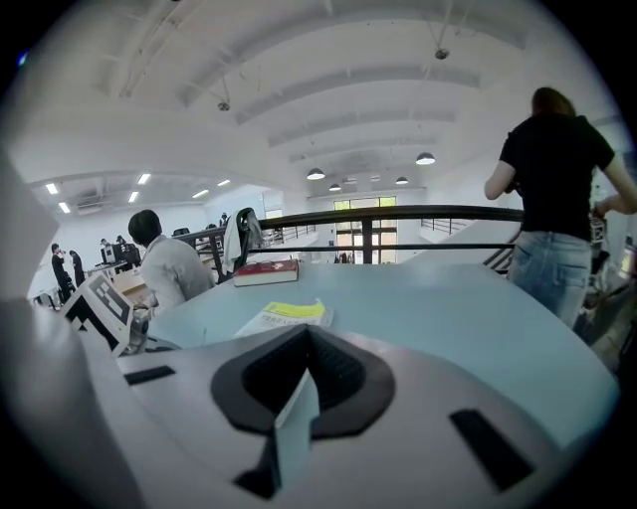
far object point x=350, y=214 vs point x=296, y=131: Point x=296, y=131
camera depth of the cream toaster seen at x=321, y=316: Not found
